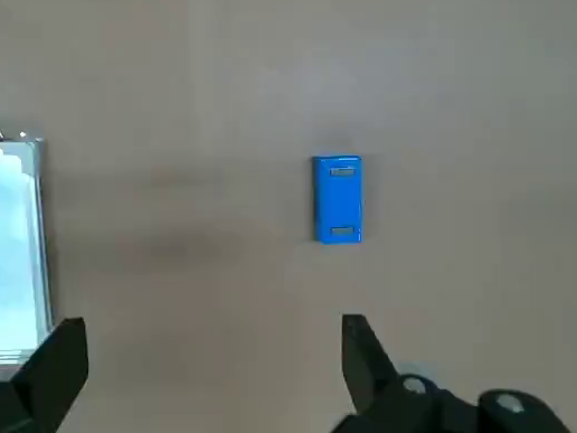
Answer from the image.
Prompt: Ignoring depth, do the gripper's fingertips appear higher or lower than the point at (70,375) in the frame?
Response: In the frame, the gripper's fingertips appear higher than the point at (70,375).

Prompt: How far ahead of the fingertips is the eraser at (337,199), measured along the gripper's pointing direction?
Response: I'd say 37.1 cm.

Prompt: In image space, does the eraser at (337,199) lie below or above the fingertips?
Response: In the picture, the eraser at (337,199) is above the fingertips.

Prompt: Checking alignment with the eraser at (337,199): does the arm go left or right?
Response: It's right for the eraser at (337,199).

